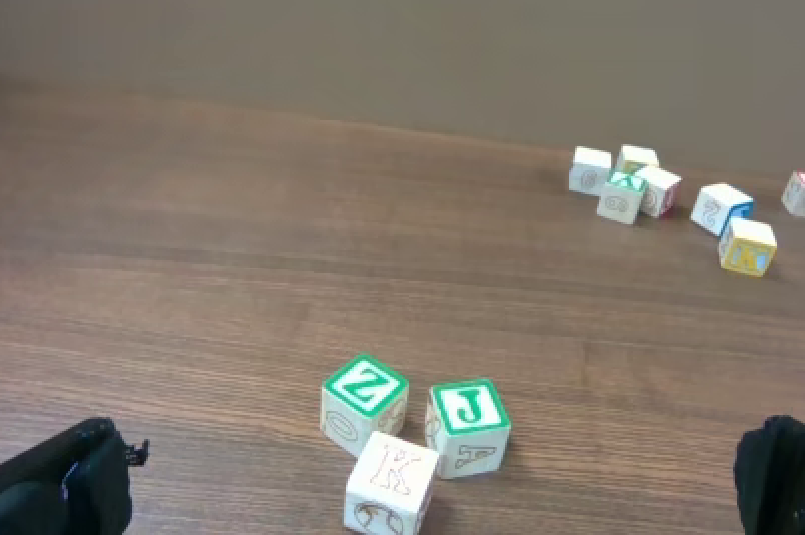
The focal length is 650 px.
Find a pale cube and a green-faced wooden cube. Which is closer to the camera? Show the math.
Pale cube: pixel (390, 480), depth ≈ 25.3 cm
Green-faced wooden cube: pixel (364, 392), depth ≈ 29.1 cm
Comparison: 25.3 < 29.1
Answer: pale cube
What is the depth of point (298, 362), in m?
0.340
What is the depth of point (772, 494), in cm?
9.1
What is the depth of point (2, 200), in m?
0.432
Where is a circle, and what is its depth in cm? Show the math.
Position in the image: (376, 520)
Edges: (354, 509), (401, 532)
Apparent size = √((401 - 354)² + (532 - 509)²) = 52 px
Real size ≈ 2.0 cm
Distance from the camera = focal length × real size / apparent size = 650 × 2.0 / 52 = 25.0 cm
